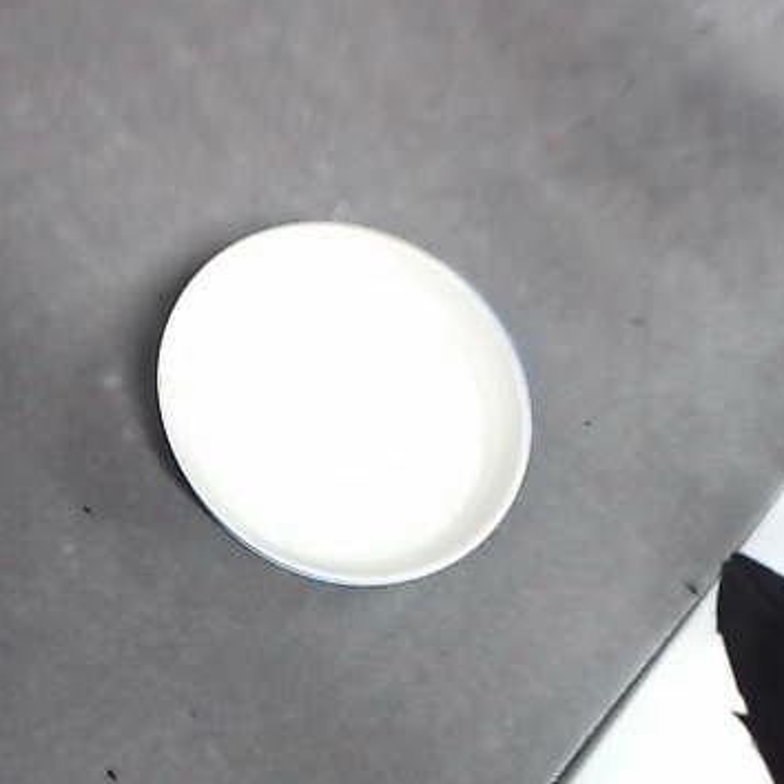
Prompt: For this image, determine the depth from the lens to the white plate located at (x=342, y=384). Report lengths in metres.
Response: 0.551 metres

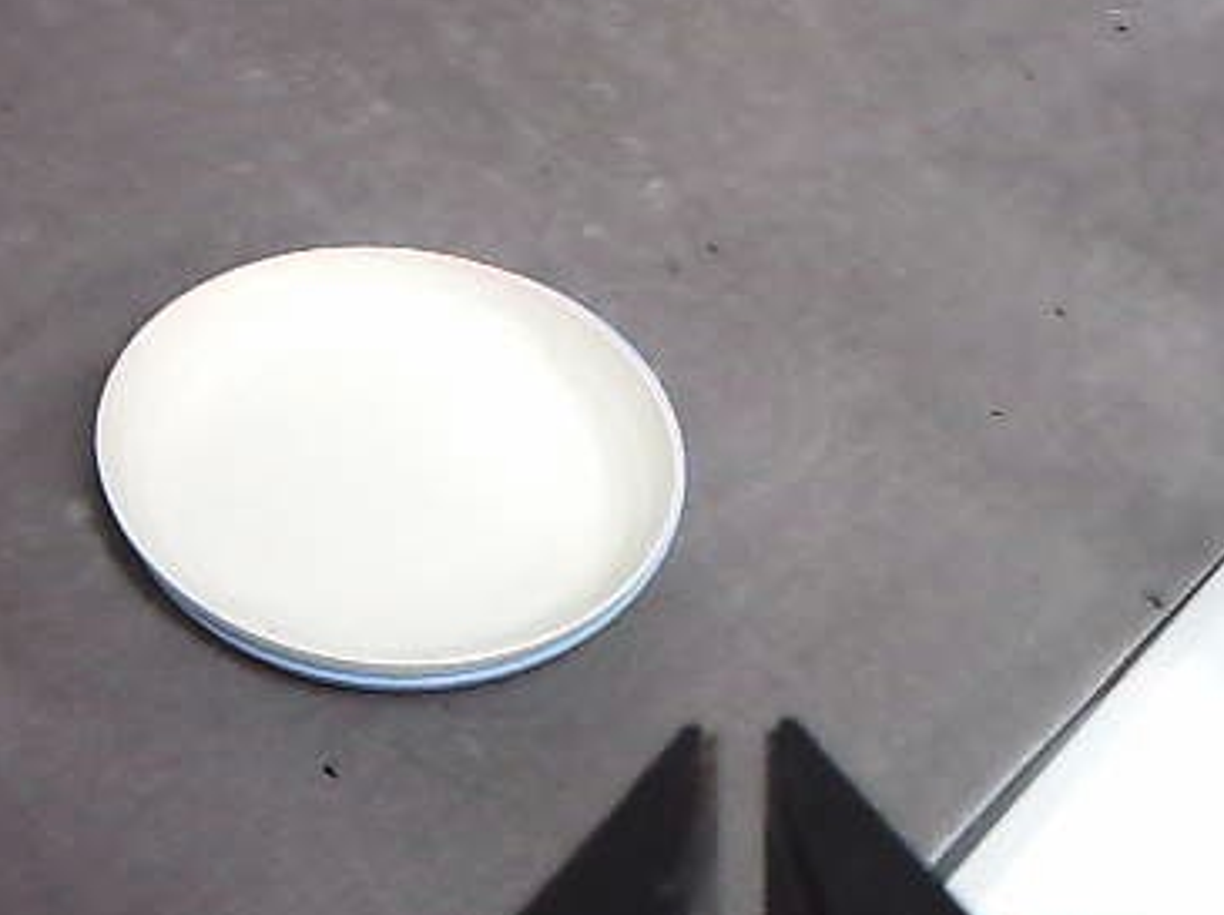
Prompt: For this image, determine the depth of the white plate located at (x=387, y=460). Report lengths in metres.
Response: 0.573 metres

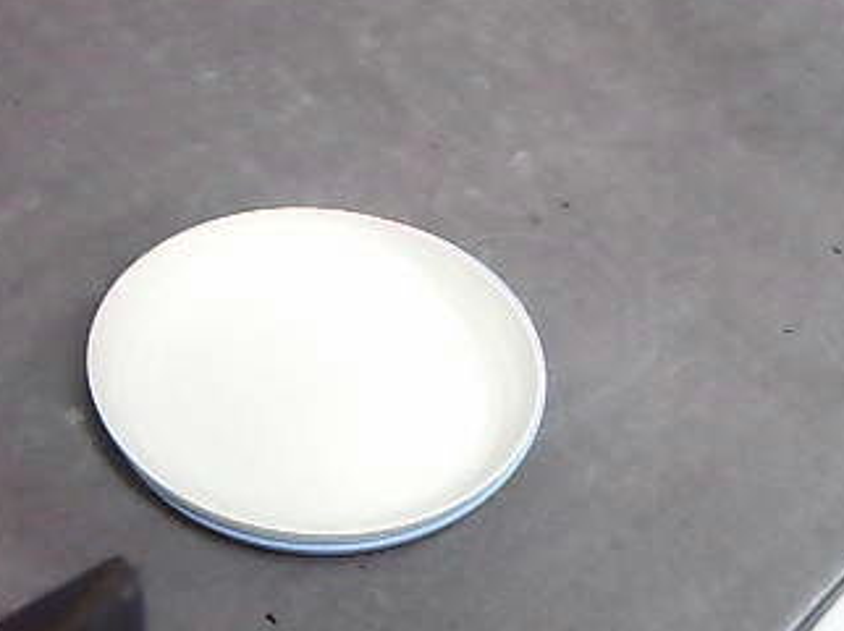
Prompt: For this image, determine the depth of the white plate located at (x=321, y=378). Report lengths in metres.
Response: 0.574 metres

